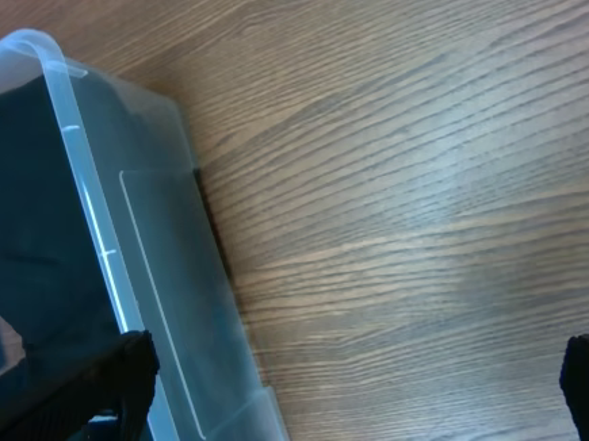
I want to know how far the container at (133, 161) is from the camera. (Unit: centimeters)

31.7 centimeters

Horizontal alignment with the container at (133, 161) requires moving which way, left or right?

Left

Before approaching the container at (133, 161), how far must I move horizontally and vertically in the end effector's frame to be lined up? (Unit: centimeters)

16.5 centimeters left, 3.8 centimeters down

